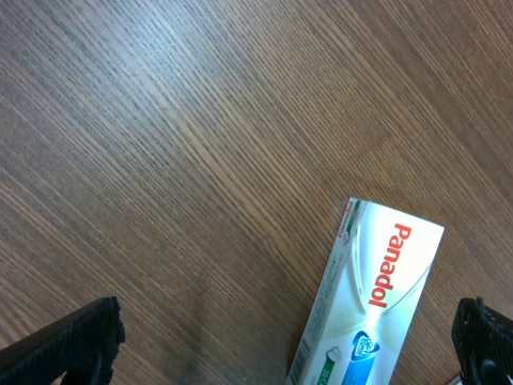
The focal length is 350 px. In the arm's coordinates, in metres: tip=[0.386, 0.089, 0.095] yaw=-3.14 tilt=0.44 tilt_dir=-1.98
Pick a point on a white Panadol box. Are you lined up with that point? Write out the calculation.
White Panadol box: pixel (387, 242)
Going straight down, the gripper lands at: (253, 240)
Gap right in the picture ~ 0.071 m
Gap up in the picture ~ 0.002 m
Picture right, in the arm's axes = (cos(yaw), sin(yaw)) = (cos(-3.14), sin(-3.14)) = (-1.000, -0.002)
Picture up, in the arm's axes = (-sin(yaw), cos(yaw)) = (0.002, -1.000)
Move = gap right * picture right + gap up * picture up = 0.071 * (-1.000, -0.002) + 0.002 * (0.002, -1.000) = (-0.071, -0.002) m
Target = tip + move = (0.386, 0.089) + (-0.071, -0.002) = (0.315, 0.087) m
Distance to move = sqrt((-0.071)**2 + (-0.002)**2) = 0.071 m
Lined up (within 0.02 m)? 0.071 >= 0.02, so no
